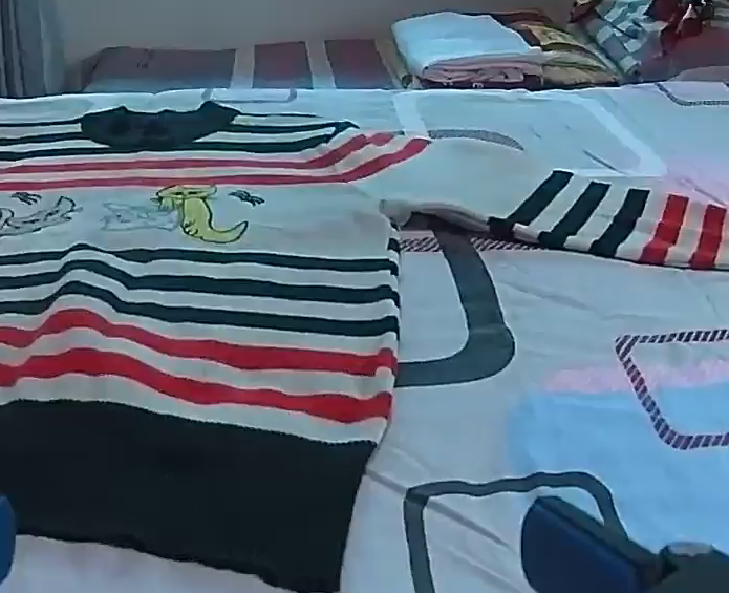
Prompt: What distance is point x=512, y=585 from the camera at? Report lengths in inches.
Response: Around 12.3in

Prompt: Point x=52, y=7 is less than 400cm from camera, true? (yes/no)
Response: Yes

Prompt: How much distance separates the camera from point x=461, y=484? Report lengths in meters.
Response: Around 0.366m

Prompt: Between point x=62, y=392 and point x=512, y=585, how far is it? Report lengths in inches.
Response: Around 9.7in

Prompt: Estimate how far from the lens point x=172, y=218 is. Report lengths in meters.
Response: Around 0.577m

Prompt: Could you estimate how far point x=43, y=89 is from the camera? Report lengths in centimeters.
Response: Around 203.2cm

